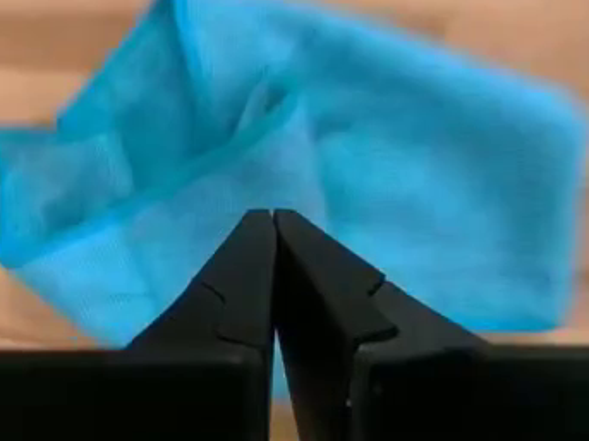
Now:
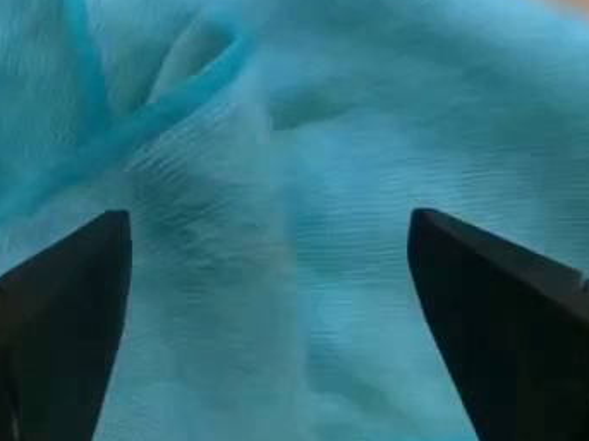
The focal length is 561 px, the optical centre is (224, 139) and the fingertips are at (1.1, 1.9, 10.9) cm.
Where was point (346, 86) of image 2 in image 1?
[352, 112]
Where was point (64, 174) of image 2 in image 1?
[189, 171]
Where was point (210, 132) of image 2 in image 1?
[278, 145]
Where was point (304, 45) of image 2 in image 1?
[328, 88]
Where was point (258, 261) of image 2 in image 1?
[306, 218]
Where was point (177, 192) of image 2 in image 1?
[259, 179]
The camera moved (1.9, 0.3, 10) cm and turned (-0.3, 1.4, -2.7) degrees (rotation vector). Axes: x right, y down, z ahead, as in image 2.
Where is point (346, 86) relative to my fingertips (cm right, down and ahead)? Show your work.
Same point in image 1: (352, 112)
Lens distortion: small
Corrected for the turn = (352, 112) rotated by (0.3, -1.4, 2.7) degrees = (339, 115)
Disparity in y = 115 - 86 = 29 px
Pixels from centre = 115 - 139 = -24 px
Depth = (focal length × move down - pixels from centre × move ahead) / disparity = (561 × 0.3 - (-24) × 10) / 29 = (168.3 - (-240)) / 29 = 408.3 / 29 = 14.1 cm
Right of the camera = (x - centre x) × depth / focal length = (346 - 224) × 14.1 / 561 = 3.1 cm
Down from the camera = (y - centre y) × depth / focal length = (86 - 139) × 14.1 / 561 = -1.3 cm
From the fingertips = (right, down, depth) - fingertips = (3.1, -1.3, 14.1) - (1.1, 1.9, 10.9) = (2.0, -3.2, 3.2) cm
Between the fingers? no
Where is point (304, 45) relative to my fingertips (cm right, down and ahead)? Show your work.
Same point in image 1: (328, 88)
Lens distortion: small
Corrected for the turn = (328, 88) rotated by (0.3, -1.4, 2.7) degrees = (316, 90)
Disparity in y = 90 - 45 = 45 px
Pixels from centre = 90 - 139 = -49 px
Depth = (focal length × move down - pixels from centre × move ahead) / disparity = (561 × 0.3 - (-49) × 10) / 45 = (168.3 - (-490)) / 45 = 658.3 / 45 = 14.6 cm
Right of the camera = (x - centre x) × depth / focal length = (304 - 224) × 14.6 / 561 = 2.1 cm
Down from the camera = (y - centre y) × depth / focal length = (45 - 139) × 14.6 / 561 = -2.4 cm
From the fingertips = (right, down, depth) - fingertips = (2.1, -2.4, 14.6) - (1.1, 1.9, 10.9) = (1.0, -4.3, 3.7) cm
Between the fingers? no
